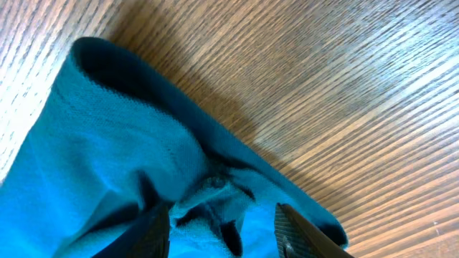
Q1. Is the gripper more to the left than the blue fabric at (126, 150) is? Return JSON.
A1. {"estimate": false}

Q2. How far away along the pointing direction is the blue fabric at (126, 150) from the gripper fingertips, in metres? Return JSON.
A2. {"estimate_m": 0.034}

